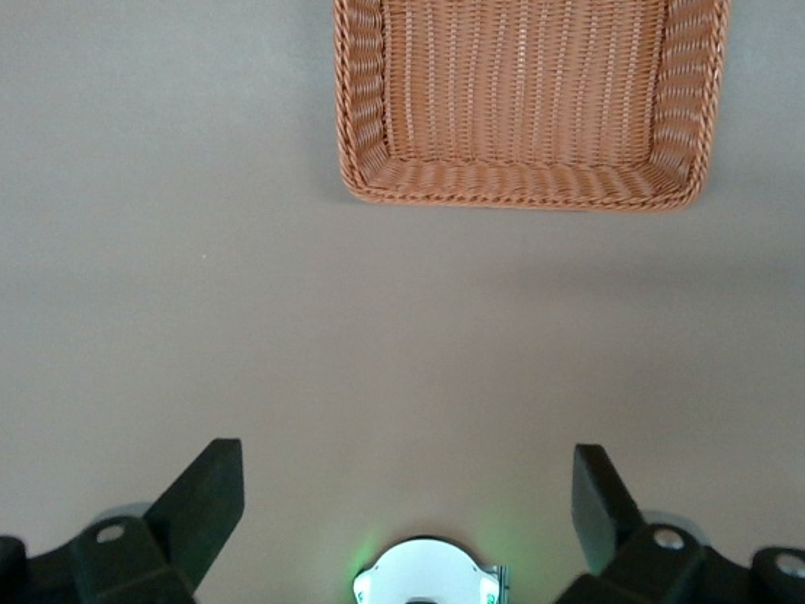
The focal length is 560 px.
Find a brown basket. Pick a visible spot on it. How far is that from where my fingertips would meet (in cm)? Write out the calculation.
Where the fingertips would meet: pixel (408, 474), depth ~ 16.4 cm
Brown basket: pixel (531, 63), depth ~ 55.2 cm
Ahead = object depth - fingertip depth = 55.2 - 16.4 = 38.8 cm
Right of the fingertips ~ 9.6 cm
Down from the fingertips ~ -25.7 cm
Straight-line distance = sqrt(ahead**2 + right**2 + down**2) = sqrt(38.8**2 + 9.6**2 + (-25.7)**2) = 47.5 cm
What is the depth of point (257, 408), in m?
0.663
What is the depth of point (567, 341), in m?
0.634
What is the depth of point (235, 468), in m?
0.149
